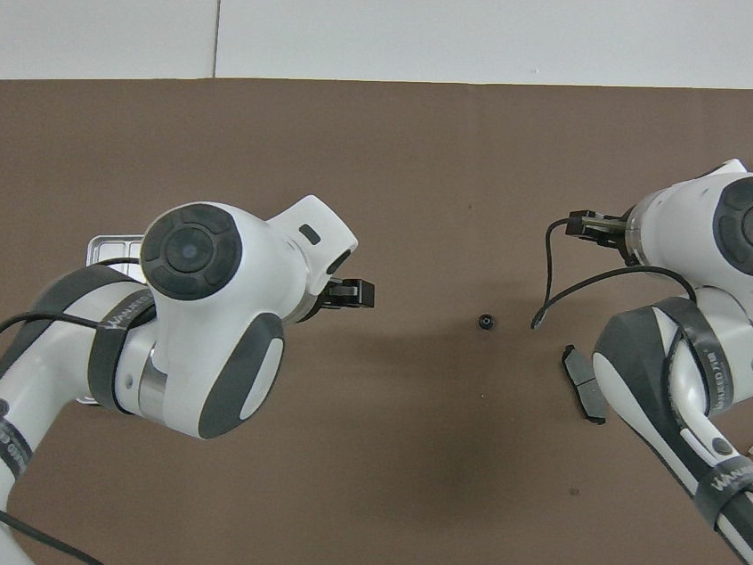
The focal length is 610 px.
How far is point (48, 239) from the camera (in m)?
0.89
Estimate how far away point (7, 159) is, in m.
0.92
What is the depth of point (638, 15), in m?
0.96
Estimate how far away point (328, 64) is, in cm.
93.4
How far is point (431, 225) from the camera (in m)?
0.90
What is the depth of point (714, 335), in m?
0.45
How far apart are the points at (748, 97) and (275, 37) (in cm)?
73.1
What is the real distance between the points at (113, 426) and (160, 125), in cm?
45.0
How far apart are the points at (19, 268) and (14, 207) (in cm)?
9.2
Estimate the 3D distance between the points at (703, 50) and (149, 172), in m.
0.86
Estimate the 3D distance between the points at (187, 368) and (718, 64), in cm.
88.3
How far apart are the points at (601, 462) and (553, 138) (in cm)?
48.2
